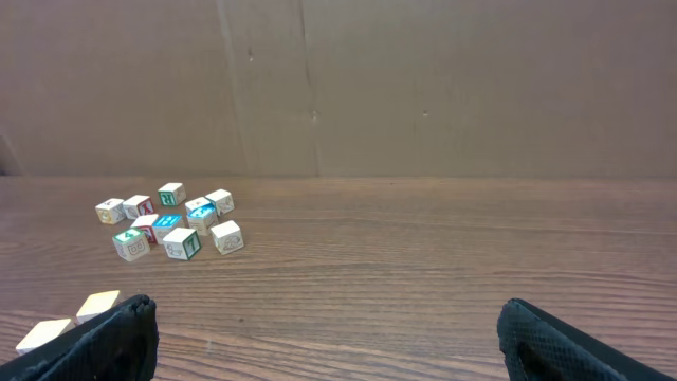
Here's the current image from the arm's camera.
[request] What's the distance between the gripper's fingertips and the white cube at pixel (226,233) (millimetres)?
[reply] My estimate: 370 mm.
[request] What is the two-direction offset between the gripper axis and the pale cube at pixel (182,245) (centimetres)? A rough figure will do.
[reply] To line the gripper up with the pale cube at pixel (182,245) in its own frame, it should move 20 cm to the left and 17 cm down.
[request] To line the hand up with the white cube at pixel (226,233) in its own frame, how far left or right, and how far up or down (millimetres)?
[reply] To line the gripper up with the white cube at pixel (226,233) in its own frame, it should move 140 mm to the left and 161 mm down.
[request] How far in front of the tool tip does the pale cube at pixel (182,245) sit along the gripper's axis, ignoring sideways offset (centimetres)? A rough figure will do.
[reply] 29 cm or so.
